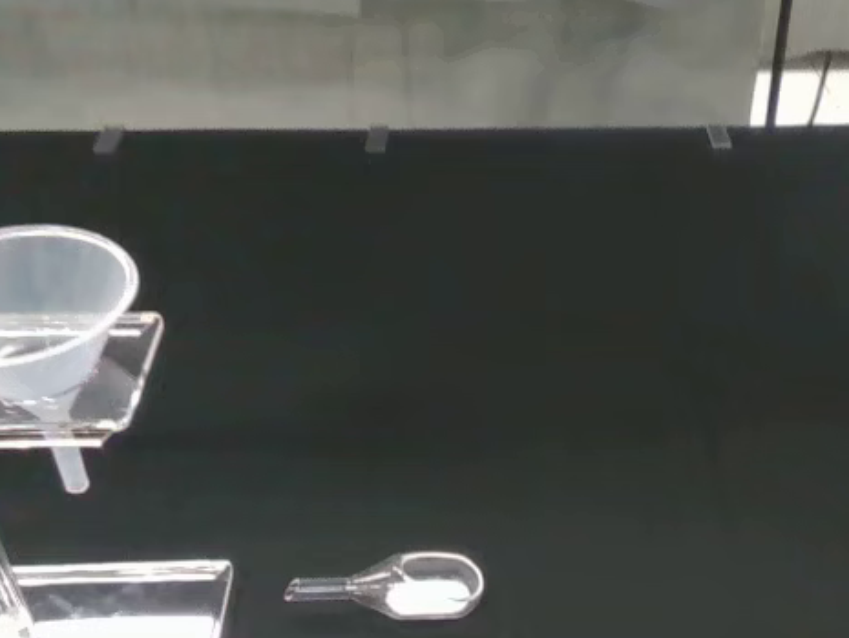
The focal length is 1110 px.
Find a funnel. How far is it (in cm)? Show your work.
Pixel: (44, 287)
Opposite edges: (50, 225), (50, 421)
Apparent size = 421 - 225 = 196 px
Actual size ≈ 8.3 cm
Distance from the camera = focal length × actual size / apparent size = 1110 × 8.3 / 196 = 47.0 cm
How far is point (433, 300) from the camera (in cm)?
82.9
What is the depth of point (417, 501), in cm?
67.2
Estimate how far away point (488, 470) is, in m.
0.69
